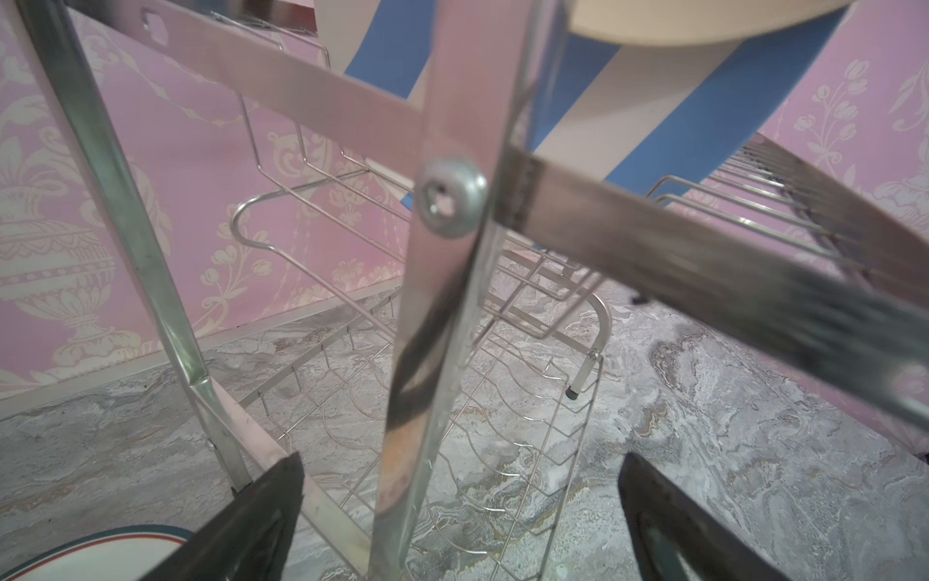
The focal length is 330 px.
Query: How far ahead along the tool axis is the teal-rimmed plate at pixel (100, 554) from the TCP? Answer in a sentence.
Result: The axial distance from the jaws to the teal-rimmed plate at pixel (100, 554) is 0.061 m.
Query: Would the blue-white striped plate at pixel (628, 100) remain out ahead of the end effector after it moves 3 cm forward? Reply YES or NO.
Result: YES
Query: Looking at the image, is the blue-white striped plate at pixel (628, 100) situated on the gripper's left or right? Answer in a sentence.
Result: The lateral correction needed for the blue-white striped plate at pixel (628, 100) is to the right.
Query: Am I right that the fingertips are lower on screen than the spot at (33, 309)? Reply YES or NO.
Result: YES.
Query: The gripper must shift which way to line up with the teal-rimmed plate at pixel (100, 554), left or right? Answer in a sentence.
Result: Horizontally, the teal-rimmed plate at pixel (100, 554) is offset from the gripper to the left.
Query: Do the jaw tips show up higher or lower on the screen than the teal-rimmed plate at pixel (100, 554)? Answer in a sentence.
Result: The jaw tips are higher in the picture.
